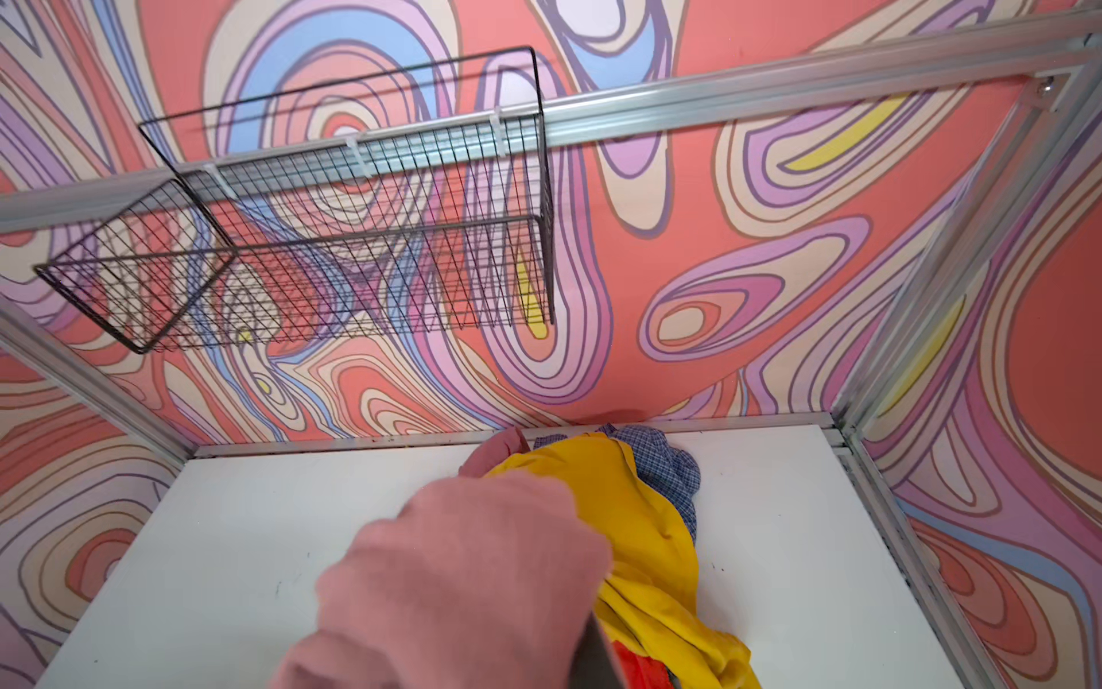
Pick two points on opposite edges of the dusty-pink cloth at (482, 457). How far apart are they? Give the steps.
True size ~ 11.1 cm
Opposite edges: (458, 470), (523, 436)
Size in pixels = sqrt((523 - 458)**2 + (470 - 436)**2) = 73 px
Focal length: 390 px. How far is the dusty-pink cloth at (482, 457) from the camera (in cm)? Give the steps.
Distance from the camera = focal length * true size / size in pixels = 390 * 11.1 / 73 = 59.3 cm
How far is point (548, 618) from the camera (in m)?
0.069
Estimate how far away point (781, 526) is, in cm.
49.5
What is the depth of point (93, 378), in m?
0.639
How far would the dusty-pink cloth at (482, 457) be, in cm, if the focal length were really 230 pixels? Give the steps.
Distance from the camera = focal length * true size / size in pixels = 230 * 11.1 / 73 = 35.0 cm
